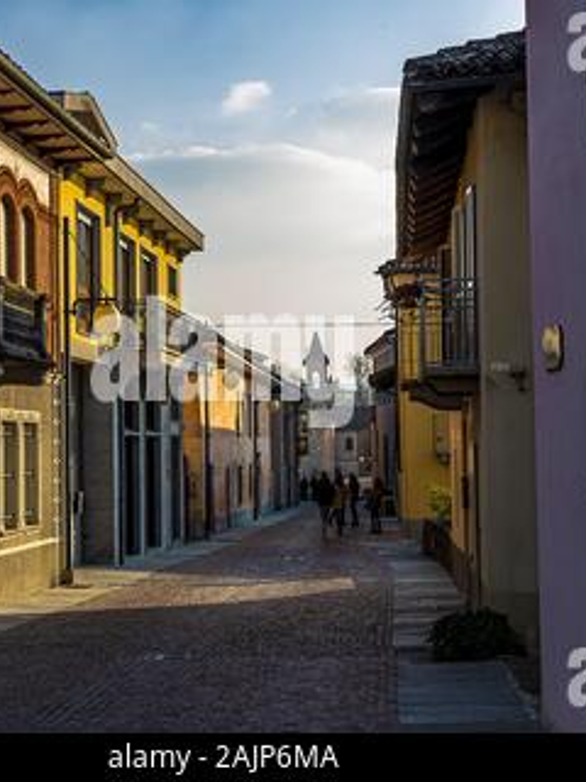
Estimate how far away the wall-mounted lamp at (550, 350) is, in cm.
978.9
